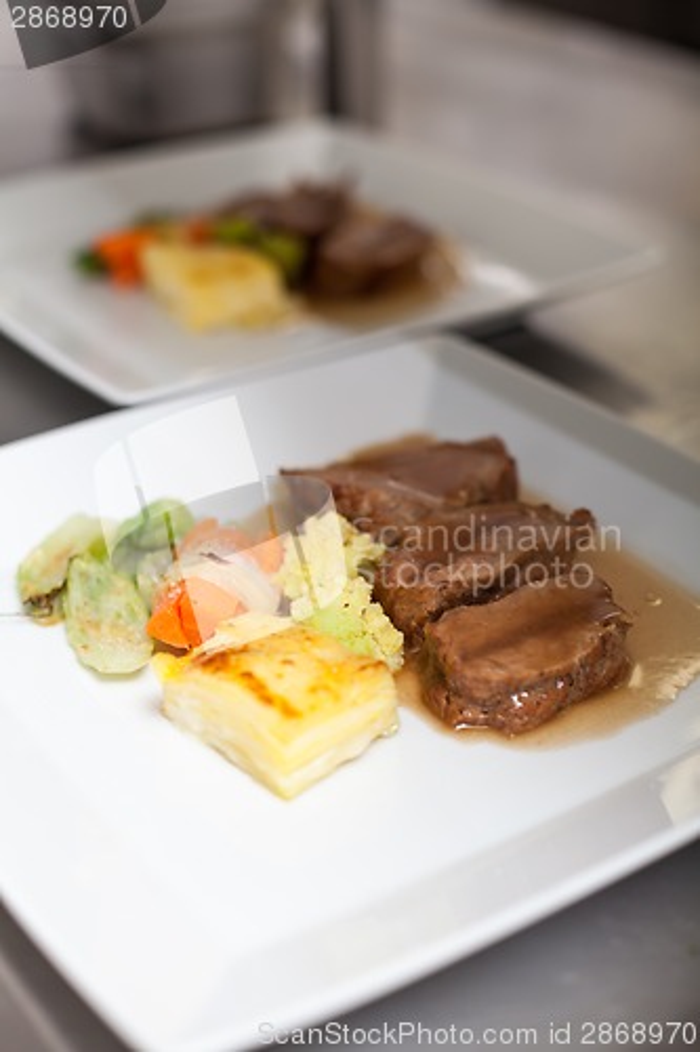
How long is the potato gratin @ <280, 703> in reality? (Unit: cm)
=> around 6.8 centimetres
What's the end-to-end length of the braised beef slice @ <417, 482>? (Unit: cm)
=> around 8.0 centimetres
